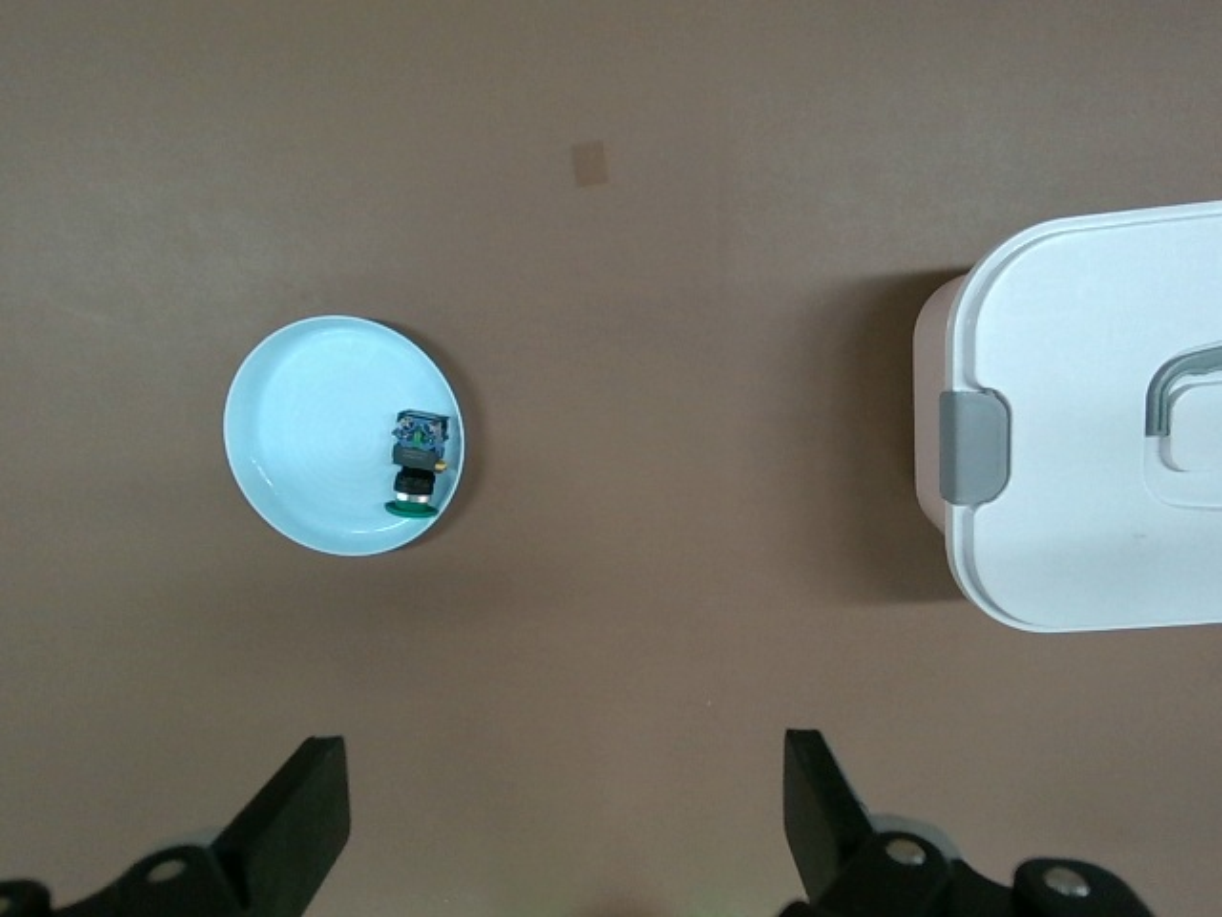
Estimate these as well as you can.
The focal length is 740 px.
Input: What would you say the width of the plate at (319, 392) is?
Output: About 7.3 inches.
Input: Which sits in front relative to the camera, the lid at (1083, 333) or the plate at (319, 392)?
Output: The lid.
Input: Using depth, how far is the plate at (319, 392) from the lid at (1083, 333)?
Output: About 20.1 inches.
